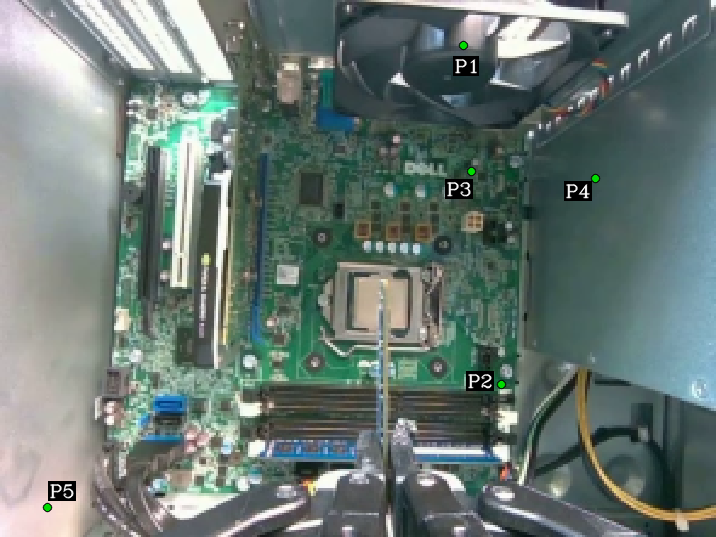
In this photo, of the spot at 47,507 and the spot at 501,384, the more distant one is the spot at 501,384.
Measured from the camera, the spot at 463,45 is 6.3 inches away.
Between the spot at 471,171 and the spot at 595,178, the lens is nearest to the spot at 595,178.
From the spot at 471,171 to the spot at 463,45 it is 4.8 inches.
